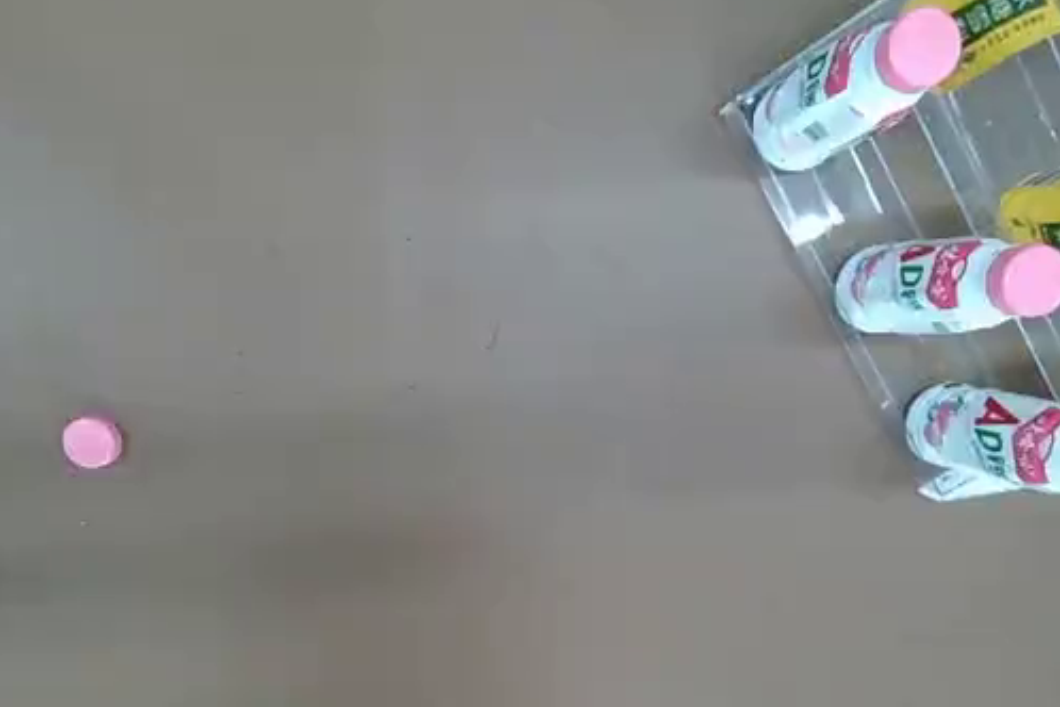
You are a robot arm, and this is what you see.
A grasp on the pink cap at (90, 441) requires a jaw opening of about 4.6 centimeters.
The pink cap at (90, 441) is at a depth of 61.8 centimeters.
